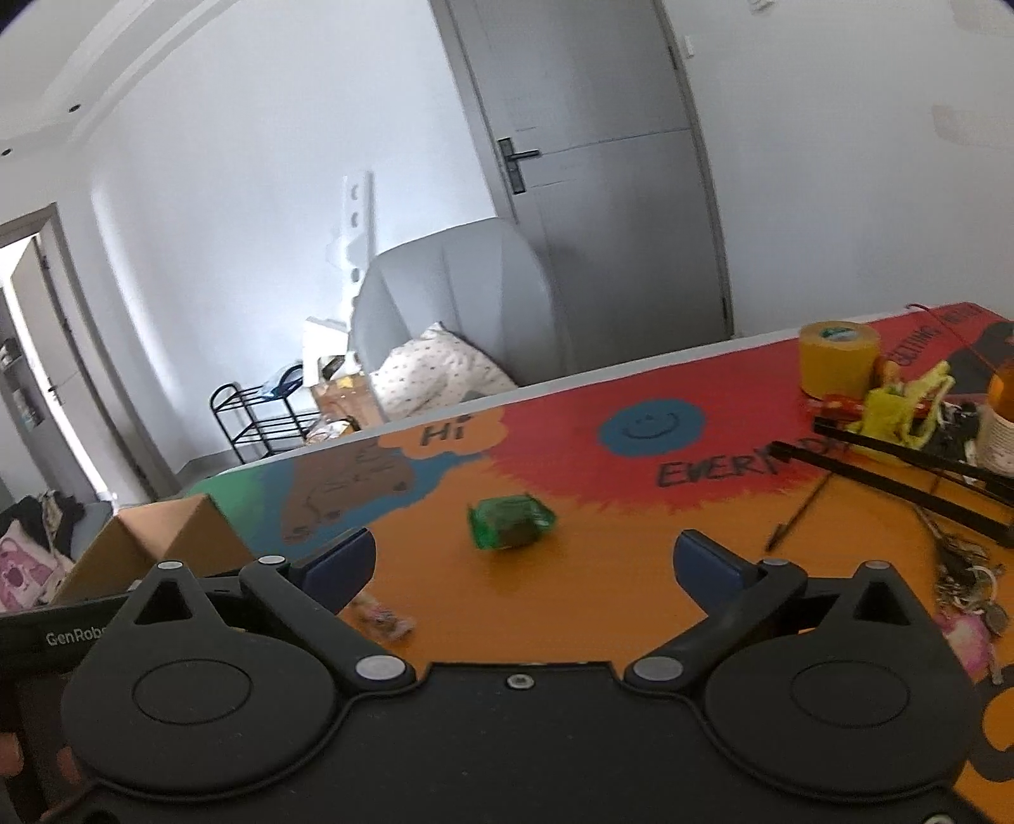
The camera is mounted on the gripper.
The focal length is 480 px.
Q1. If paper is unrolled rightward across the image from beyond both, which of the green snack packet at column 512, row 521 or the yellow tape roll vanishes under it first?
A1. the green snack packet

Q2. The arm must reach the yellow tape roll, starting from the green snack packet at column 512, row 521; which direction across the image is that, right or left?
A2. right

